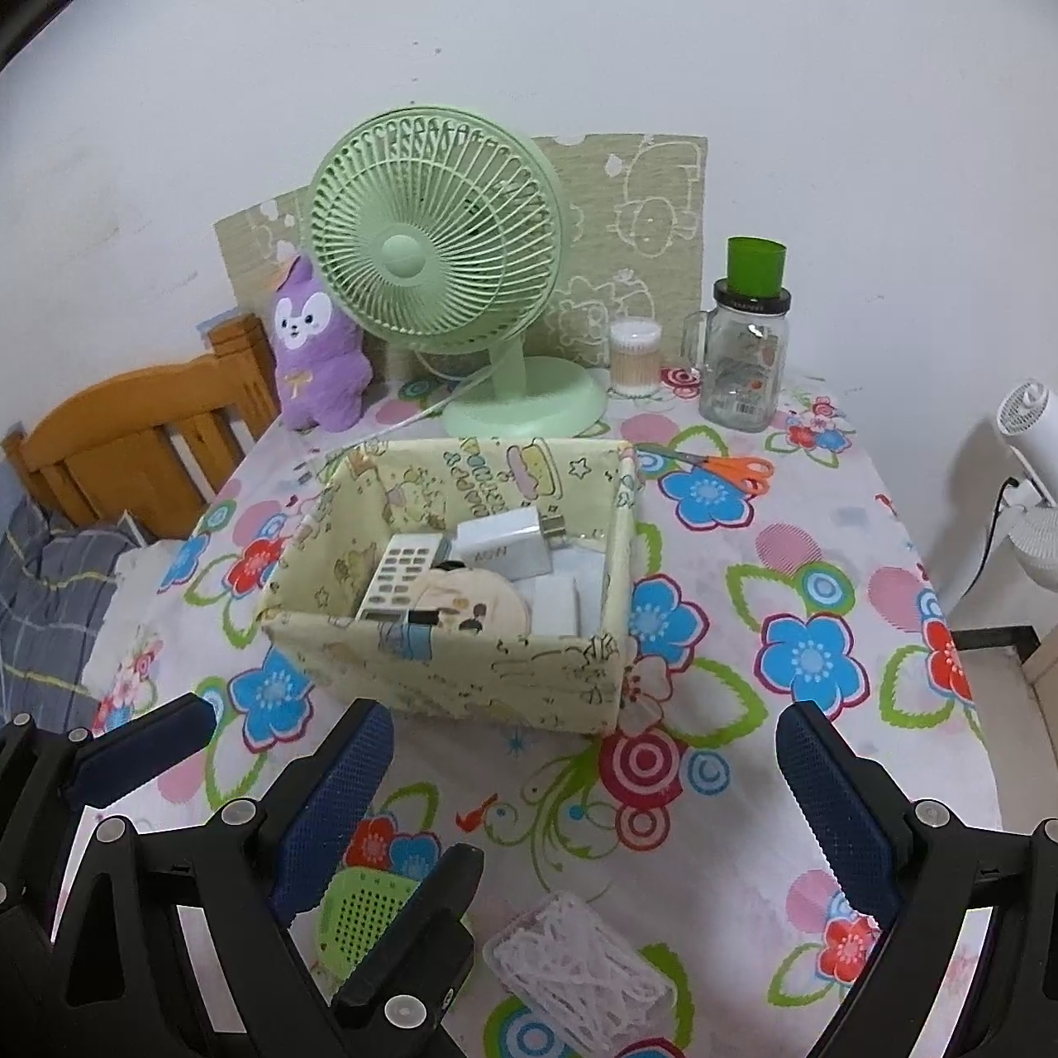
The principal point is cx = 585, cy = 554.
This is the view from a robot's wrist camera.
Please provide the camera-relative position of the cotton-swab jar as an (x, y, z) triple in centimeters, using the convention x right, y down, z forward.
Answer:
(5.3, -21.5, 49.1)
Give me the signed offset of the green perforated gadget from the camera along each of the axes x right, y down, z forward, in centimeters.
Answer:
(-11.8, 18.6, 21.0)
If the camera's axes are x right, y down, z forward, what are the coordinates of the green cup relative to the camera, in centimeters?
Answer:
(14.6, -25.1, 36.0)
